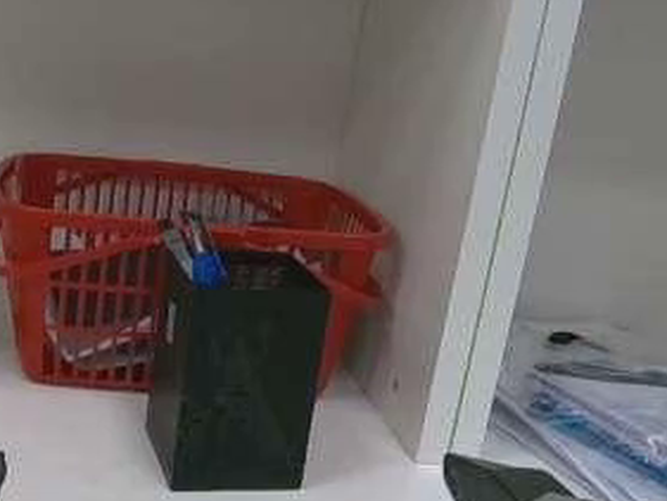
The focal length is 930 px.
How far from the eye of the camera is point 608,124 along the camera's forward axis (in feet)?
2.582

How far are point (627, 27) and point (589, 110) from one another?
6.8cm

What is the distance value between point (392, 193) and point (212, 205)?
155mm

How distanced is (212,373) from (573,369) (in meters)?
0.261

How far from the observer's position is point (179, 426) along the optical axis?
0.457m

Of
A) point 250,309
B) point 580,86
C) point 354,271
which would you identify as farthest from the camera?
point 580,86

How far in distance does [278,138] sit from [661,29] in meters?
0.312

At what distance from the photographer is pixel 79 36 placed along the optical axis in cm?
65.4

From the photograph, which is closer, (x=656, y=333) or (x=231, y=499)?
(x=231, y=499)

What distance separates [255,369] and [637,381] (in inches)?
10.08

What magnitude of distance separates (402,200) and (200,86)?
189 mm

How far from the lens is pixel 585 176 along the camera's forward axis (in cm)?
79.6

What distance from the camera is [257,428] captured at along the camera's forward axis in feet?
1.547

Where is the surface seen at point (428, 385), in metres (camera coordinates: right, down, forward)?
(0.051, 0.076, 0.538)

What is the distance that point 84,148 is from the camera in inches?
26.70

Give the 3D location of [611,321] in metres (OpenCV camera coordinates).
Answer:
(0.233, 0.061, 0.841)

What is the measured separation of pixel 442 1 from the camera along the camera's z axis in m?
0.567

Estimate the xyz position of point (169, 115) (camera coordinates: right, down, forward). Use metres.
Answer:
(-0.123, -0.102, 0.688)

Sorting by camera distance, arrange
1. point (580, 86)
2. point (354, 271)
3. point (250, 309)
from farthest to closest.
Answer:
1. point (580, 86)
2. point (354, 271)
3. point (250, 309)

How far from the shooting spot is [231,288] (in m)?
0.445

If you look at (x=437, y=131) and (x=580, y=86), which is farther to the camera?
(x=580, y=86)

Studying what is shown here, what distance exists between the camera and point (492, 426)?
2.033 feet

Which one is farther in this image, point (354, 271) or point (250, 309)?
point (354, 271)
